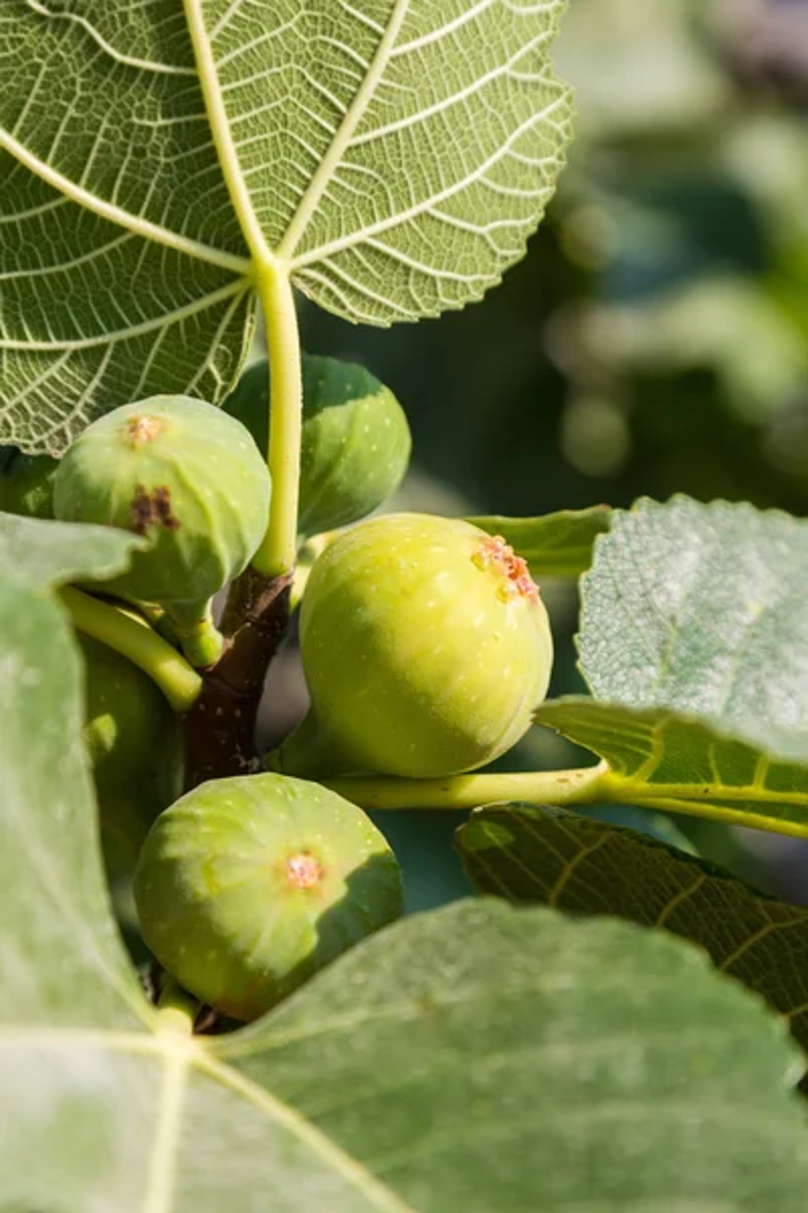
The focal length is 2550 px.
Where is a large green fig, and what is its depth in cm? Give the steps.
Location: (417, 651)
Edges: (318, 777), (495, 538)
Size in the image = sqrt((495 - 318)^2 + (777 - 538)^2) = 297 px
True size: about 4.7 cm
Depth = focal length * true size / size in the image = 2550 * 4.7 / 297 = 40.4 cm
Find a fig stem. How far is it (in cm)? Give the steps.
Location: (281, 421)
Edges: (277, 263), (281, 575)
Size in the image = sqrt((281 - 277)^2 + (575 - 263)^2) = 312 px
True size: about 5.1 cm
Depth = focal length * true size / size in the image = 2550 * 5.1 / 312 = 41.7 cm
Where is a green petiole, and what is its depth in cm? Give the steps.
Location: (136, 645)
Edges: (63, 589), (198, 694)
Size in the image = sqrt((198 - 63)^2 + (694 - 589)^2) = 171 px
True size: about 2.7 cm
Depth = focal length * true size / size in the image = 2550 * 2.7 / 171 = 40.3 cm
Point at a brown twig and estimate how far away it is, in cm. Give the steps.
Location: (237, 680)
Edges: (194, 787), (267, 581)
Size in the image = sqrt((267 - 194)^2 + (787 - 581)^2) = 219 px
True size: about 3.6 cm
Depth = focal length * true size / size in the image = 2550 * 3.6 / 219 = 41.9 cm
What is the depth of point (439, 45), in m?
0.442
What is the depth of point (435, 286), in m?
0.456
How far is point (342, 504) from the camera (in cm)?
45.4
